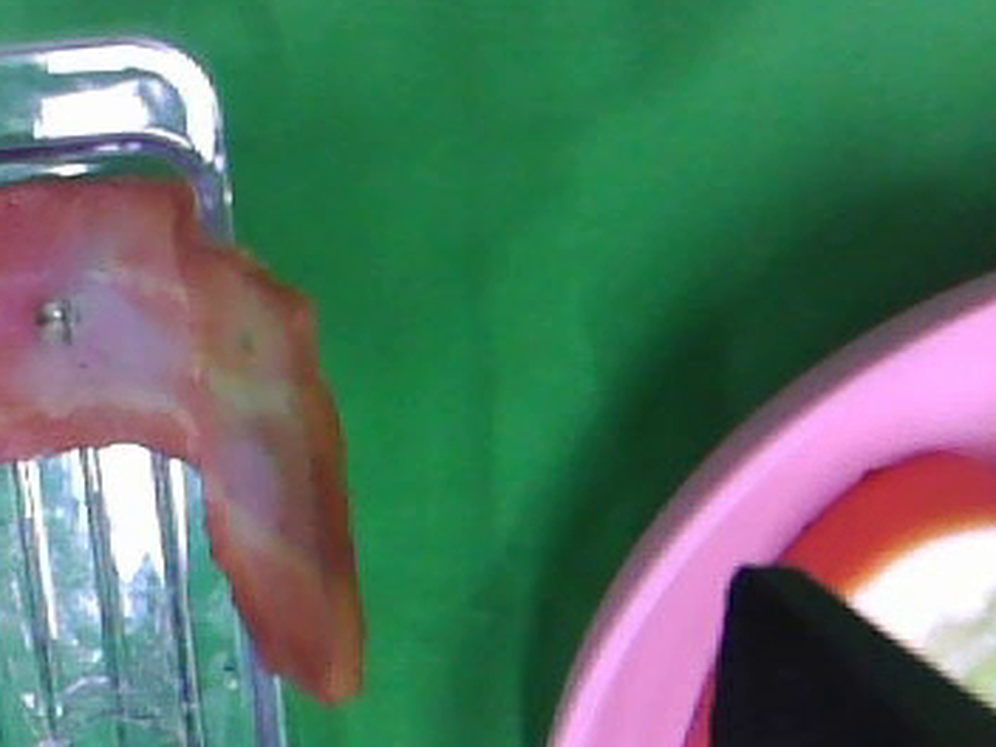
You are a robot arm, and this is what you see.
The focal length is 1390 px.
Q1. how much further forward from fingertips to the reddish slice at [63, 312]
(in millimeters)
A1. 99

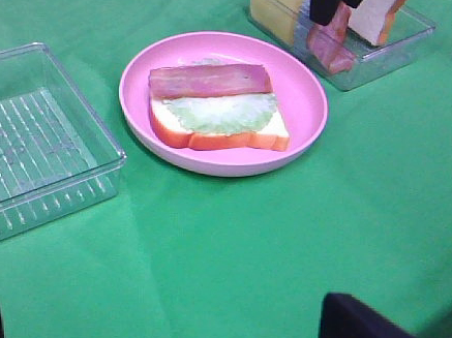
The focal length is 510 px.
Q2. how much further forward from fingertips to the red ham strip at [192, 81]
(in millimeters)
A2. 436

